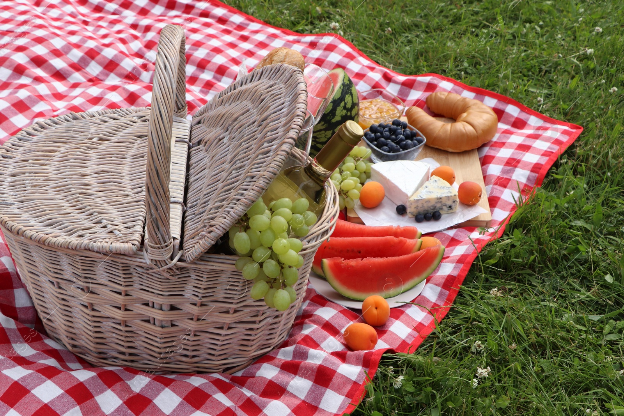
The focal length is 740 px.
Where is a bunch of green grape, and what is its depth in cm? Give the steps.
Location: (271, 247)
Opposite edges: (266, 303), (279, 199)
Span in pixels = sqrt((279 - 266)^2 + (303 - 199)^2) = 105 px
Physical span: about 13.4 cm
Depth = focal length * physical span / span in pixels = 740 * 13.4 / 105 = 94.4 cm
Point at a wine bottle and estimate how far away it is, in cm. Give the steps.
Location: (316, 171)
Opposite edges: (267, 203), (360, 127)
Span in pixels = sqrt((360 - 267)^2 + (203 - 127)^2) = 120 px
Physical span: about 16.3 cm
Depth = focal length * physical span / span in pixels = 740 * 16.3 / 120 = 100.5 cm
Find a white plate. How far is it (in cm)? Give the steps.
Location: (357, 304)
Opposite edges: (314, 289), (415, 297)
Span in pixels = sqrt((415 - 314)^2 + (297 - 289)^2) = 101 px
Physical span: about 16.8 cm
Depth = focal length * physical span / span in pixels = 740 * 16.8 / 101 = 123.1 cm
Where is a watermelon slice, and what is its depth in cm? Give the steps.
Location: (381, 273)
Opposite edges: (327, 280), (438, 263)
Span in pixels = sqrt((438 - 327)^2 + (280 - 263)^2) = 112 px
Physical span: about 18.5 cm
Depth = focal length * physical span / span in pixels = 740 * 18.5 / 112 = 122.2 cm
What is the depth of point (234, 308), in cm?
99.2
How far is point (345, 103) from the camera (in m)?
1.422
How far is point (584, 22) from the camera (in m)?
1.995
